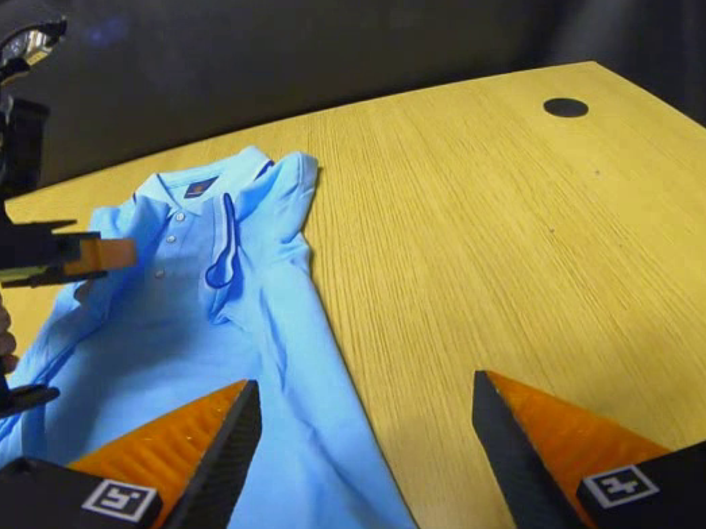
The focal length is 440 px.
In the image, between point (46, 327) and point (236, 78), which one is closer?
point (46, 327)

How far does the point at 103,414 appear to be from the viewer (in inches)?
10.15

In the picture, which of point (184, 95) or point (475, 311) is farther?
point (184, 95)

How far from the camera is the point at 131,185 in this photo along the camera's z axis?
0.50 m

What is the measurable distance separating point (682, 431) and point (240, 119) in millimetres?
603

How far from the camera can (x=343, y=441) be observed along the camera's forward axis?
8.62 inches

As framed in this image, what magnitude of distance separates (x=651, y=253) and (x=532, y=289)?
0.10 metres

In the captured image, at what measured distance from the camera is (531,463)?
3.64 inches

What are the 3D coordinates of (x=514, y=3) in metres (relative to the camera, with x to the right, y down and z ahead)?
(0.229, -0.405, 0.465)

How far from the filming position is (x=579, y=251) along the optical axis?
0.29 metres

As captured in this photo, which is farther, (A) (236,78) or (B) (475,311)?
(A) (236,78)

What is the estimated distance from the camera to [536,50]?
0.53m

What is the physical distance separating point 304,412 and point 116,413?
5.61 inches

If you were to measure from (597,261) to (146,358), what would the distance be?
1.115 ft

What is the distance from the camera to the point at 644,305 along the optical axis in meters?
0.24

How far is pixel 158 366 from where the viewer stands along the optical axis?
0.29 m

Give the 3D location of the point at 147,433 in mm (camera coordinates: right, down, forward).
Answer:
(-59, 58, 106)

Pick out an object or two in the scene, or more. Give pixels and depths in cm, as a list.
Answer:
- shirt (172, 340): 30.2 cm
